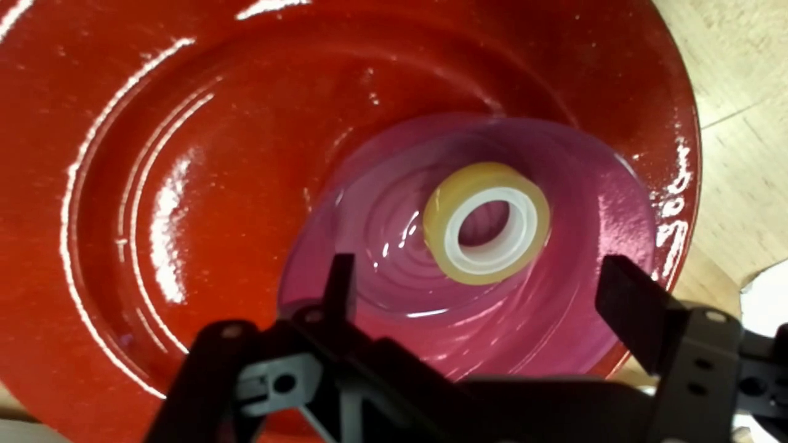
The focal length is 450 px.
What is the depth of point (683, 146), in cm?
17.1
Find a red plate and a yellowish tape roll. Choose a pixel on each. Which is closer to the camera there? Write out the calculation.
Red plate: at (189, 108), depth ≈ 14.0 cm
Yellowish tape roll: at (477, 265), depth ≈ 17.1 cm
Compare the depths: 14.0 < 17.1
Closer: red plate
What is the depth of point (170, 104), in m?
0.138
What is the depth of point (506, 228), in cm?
17.2
